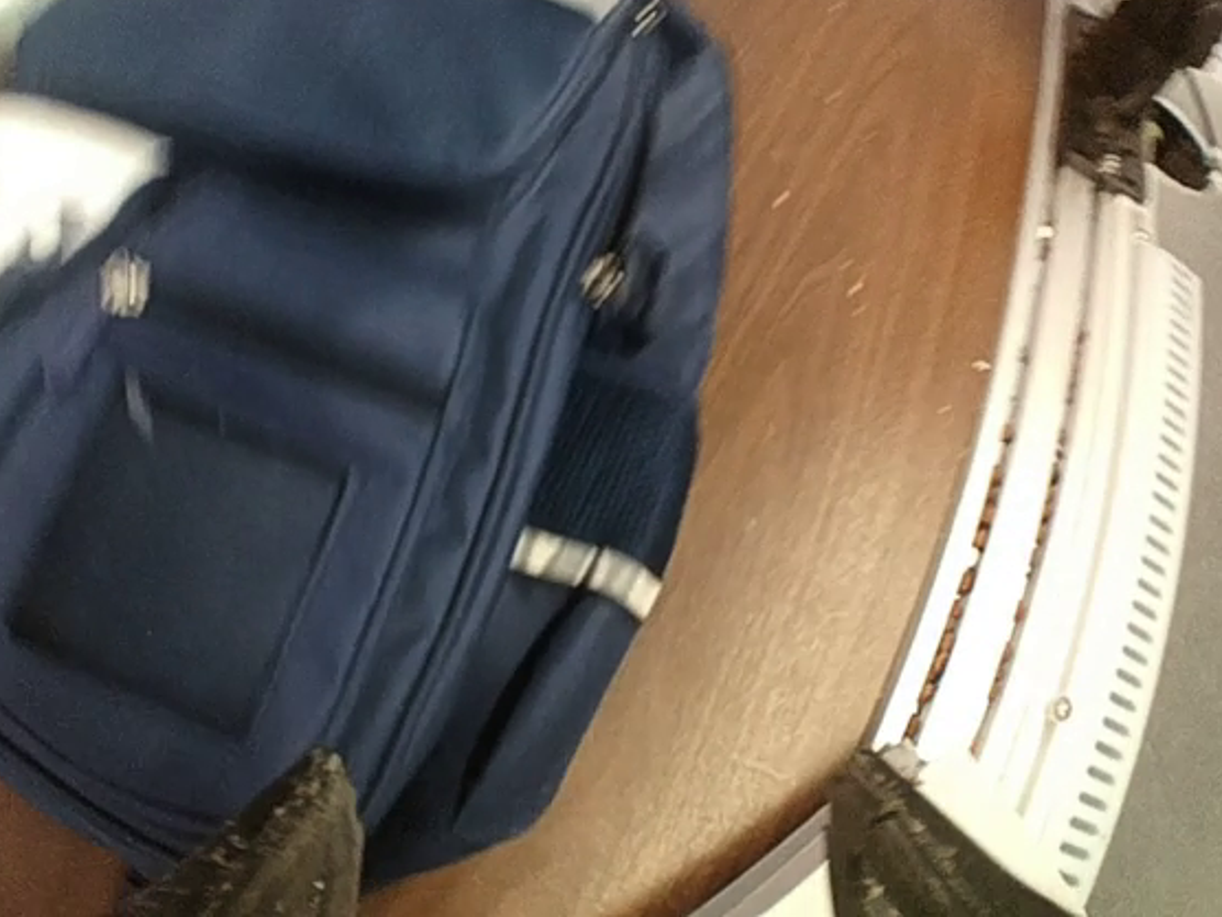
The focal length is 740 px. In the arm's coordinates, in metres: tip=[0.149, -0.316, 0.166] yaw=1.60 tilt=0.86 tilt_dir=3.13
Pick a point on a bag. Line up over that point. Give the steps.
Bag: at (319, 465)
Where the gripper would land: (572, 763)
Offset right in the picture ≈ -0.069 m
Offset up in the picture ≈ 0.074 m
Picture right, in the arm's axes = (cos(yaw), sin(yaw)) = (cos(1.60), sin(1.60)) = (-0.029, 1.000)
Picture up, in the arm's axes = (-sin(yaw), cos(yaw)) = (-1.000, -0.029)
Move = offset right · picture right + offset up · picture up = -0.069 · (-0.029, 1.000) + 0.074 · (-1.000, -0.029) = (-0.072, -0.071) m
Goal = tip + move = (0.149, -0.316) + (-0.072, -0.071) = (0.077, -0.387) m
Distance to move = √((-0.072)² + (-0.071)²) = 0.101 m
Lined up to begin with (within 0.02 m)? 0.101 ≥ 0.02, so no
